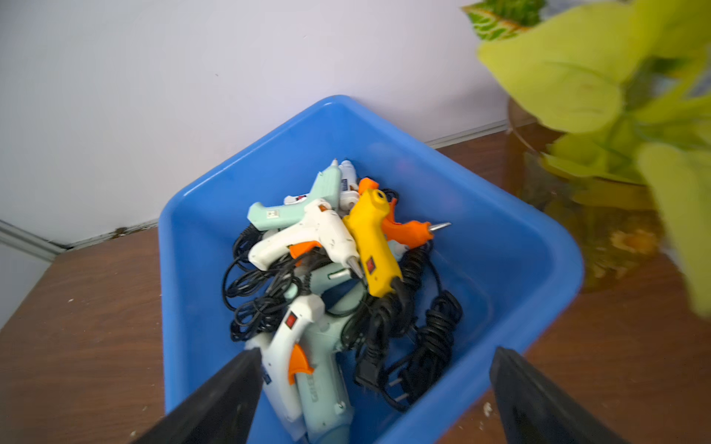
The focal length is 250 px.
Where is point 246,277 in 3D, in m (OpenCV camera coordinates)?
(-0.141, 0.060, 0.294)

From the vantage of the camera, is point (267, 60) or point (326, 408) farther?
point (267, 60)

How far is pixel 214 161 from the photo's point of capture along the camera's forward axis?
17.98 inches

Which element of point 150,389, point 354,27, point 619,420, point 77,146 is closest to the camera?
point 619,420

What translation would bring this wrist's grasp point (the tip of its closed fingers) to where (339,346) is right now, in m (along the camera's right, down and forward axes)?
(-0.031, 0.077, 0.180)

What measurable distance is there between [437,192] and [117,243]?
76.3cm

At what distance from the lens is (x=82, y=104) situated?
14.67 inches

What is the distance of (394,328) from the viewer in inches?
8.58

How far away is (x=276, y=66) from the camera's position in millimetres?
346

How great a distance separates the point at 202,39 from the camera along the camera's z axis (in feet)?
1.05

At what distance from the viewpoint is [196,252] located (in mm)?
328

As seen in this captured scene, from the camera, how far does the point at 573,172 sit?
16.2 centimetres

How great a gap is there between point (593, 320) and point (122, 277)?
78.6 centimetres

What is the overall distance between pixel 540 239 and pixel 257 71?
389 mm

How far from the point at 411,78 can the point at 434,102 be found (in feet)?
0.18

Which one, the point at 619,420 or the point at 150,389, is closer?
the point at 619,420

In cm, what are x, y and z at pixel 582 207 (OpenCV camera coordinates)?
(16.8, -1.2, 19.3)

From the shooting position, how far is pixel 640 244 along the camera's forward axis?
0.20 metres

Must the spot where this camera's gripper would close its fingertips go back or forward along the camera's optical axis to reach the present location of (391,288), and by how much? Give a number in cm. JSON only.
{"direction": "forward", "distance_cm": 12.3}

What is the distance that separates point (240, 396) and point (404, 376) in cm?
20.8

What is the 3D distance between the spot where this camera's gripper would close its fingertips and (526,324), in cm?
11.7

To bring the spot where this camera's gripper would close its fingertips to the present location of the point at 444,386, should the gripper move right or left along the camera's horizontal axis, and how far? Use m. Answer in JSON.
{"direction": "right", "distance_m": 0.025}

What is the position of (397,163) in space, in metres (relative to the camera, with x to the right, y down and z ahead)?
(0.039, -0.068, 0.306)

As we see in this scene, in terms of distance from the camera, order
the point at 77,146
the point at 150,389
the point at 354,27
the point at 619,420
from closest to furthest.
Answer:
the point at 619,420
the point at 354,27
the point at 150,389
the point at 77,146

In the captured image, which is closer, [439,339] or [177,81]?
[439,339]

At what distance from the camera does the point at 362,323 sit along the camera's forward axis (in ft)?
0.87

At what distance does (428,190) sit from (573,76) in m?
0.18
